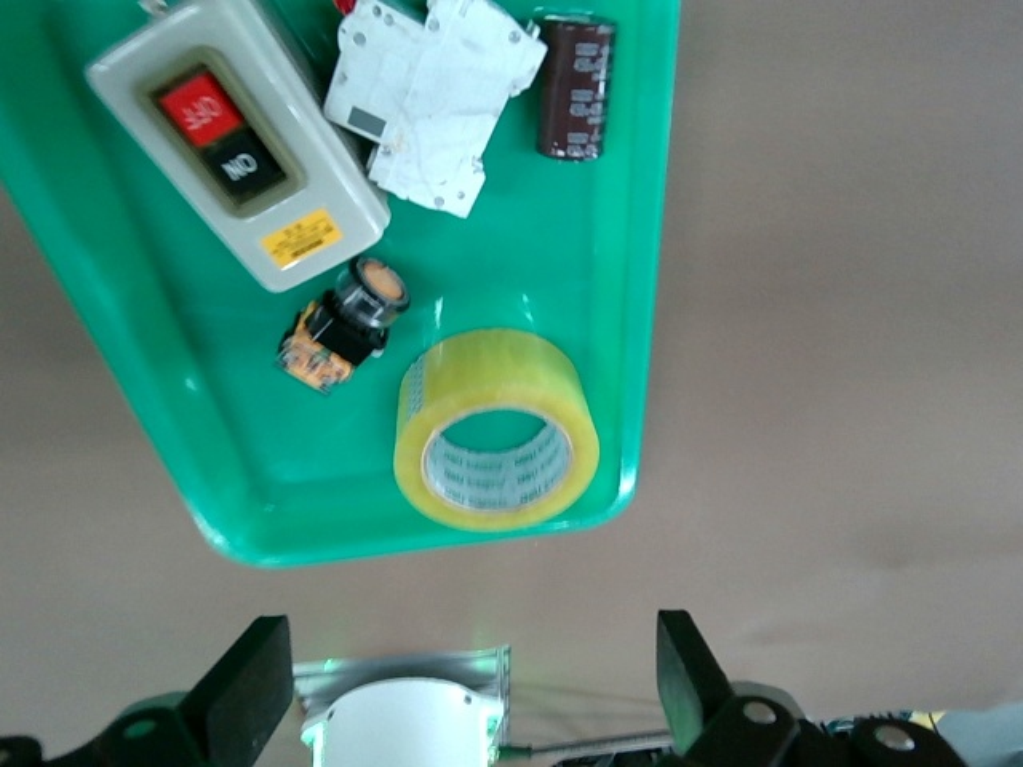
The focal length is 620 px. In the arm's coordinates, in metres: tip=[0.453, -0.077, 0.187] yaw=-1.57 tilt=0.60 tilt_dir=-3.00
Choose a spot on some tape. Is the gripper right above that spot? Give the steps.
Tape: pixel (481, 371)
Going straight down, the gripper lands at: (453, 274)
Gap right in the picture: about 0.010 m
Gap up in the picture: about -0.037 m
Picture right, in the arm's axes = (cos(yaw), sin(yaw)) = (cos(-1.57), sin(-1.57)) = (0.001, -1.000)
Picture up, in the arm's axes = (-sin(yaw), cos(yaw)) = (1.000, 0.001)
Move = gap right * picture right + gap up * picture up = 0.010 * (0.001, -1.000) + (-0.037) * (1.000, 0.001) = (-0.037, -0.010) m
New position = tip + move = (0.453, -0.077) + (-0.037, -0.010) = (0.416, -0.087) m
Length of the move = sqrt((-0.037)^2 + (-0.010)^2) = 0.038 m
Lined up (within 0.02 m)? 0.038 >= 0.02, so no
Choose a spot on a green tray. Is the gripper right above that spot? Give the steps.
Green tray: pixel (278, 464)
Going straight down, the gripper lands at: (453, 274)
Gap right in the picture: about -0.117 m
Gap up in the picture: about -0.120 m
Picture right, in the arm's axes = (cos(yaw), sin(yaw)) = (cos(-1.57), sin(-1.57)) = (0.001, -1.000)
Picture up, in the arm's axes = (-sin(yaw), cos(yaw)) = (1.000, 0.001)
Move = gap right * picture right + gap up * picture up = -0.117 * (0.001, -1.000) + (-0.120) * (1.000, 0.001) = (-0.120, 0.117) m
New position = tip + move = (0.453, -0.077) + (-0.120, 0.117) = (0.333, 0.040) m
Length of the move = sqrt((-0.120)^2 + 0.117^2) = 0.168 m
Lined up (within 0.02 m)? 0.168 >= 0.02, so no
